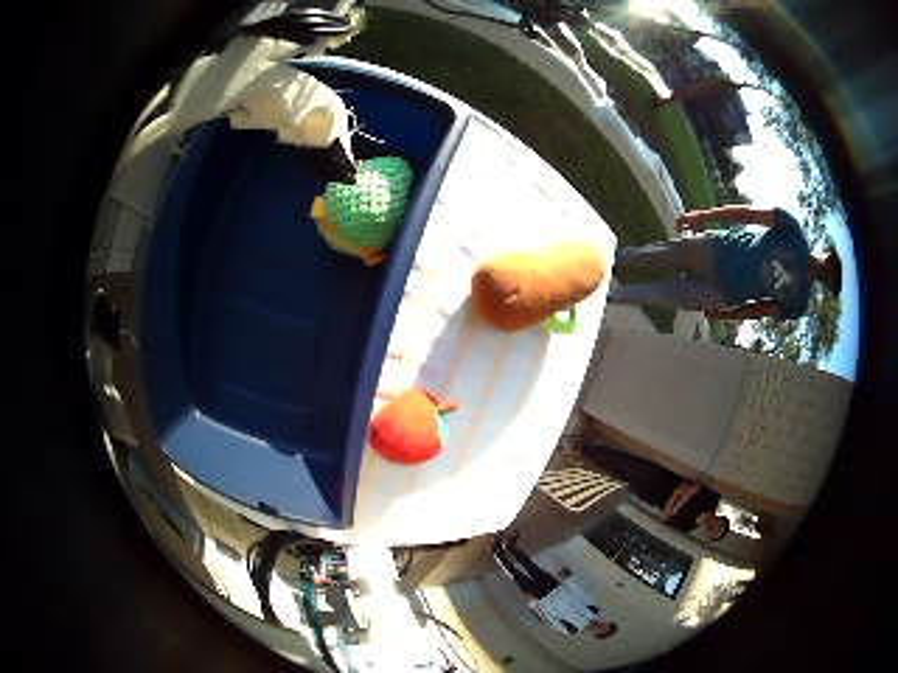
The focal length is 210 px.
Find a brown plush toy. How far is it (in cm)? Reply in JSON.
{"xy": [520, 287], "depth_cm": 19.8}
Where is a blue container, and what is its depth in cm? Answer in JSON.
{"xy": [304, 346], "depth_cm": 17.9}
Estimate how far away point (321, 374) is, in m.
0.188
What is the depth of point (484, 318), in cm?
22.7
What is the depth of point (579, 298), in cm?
24.0
